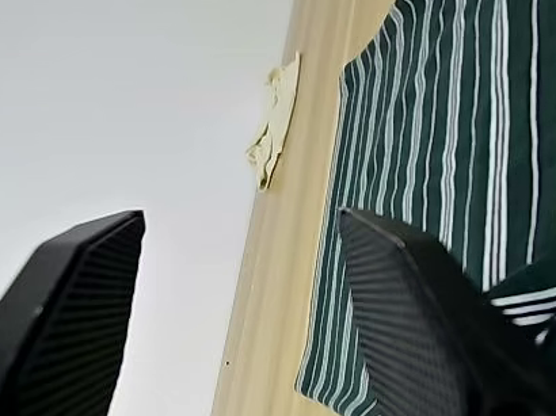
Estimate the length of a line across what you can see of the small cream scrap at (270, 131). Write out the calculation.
Actual size ≈ 20.3 cm
Edge pixels: (257, 179), (291, 59)
Size in pixels = √((291 − 257)² + (179 − 59)²) = 125 px
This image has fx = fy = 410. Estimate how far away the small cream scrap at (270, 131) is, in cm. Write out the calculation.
Depth = focal length × actual size ÷ size in pixels = 410 × 20.3 ÷ 125 = 66.6 cm
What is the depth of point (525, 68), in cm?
15.7
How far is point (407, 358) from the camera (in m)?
0.066
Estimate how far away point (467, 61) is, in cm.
20.2
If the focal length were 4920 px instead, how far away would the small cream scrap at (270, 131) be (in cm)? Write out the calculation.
Depth = focal length × actual size ÷ size in pixels = 4920 × 20.3 ÷ 125 = 799.0 cm
